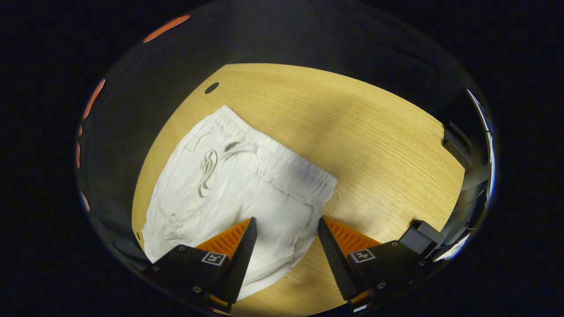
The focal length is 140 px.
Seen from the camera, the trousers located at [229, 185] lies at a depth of 17.1 centimeters.
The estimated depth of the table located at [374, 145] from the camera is 15.2 centimeters.
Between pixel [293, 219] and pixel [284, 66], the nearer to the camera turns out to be pixel [293, 219].
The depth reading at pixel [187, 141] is 25.1 centimeters.
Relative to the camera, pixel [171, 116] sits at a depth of 38.1 centimeters.
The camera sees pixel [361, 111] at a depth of 17.4 centimeters.
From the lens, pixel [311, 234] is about 13.5 centimeters away.
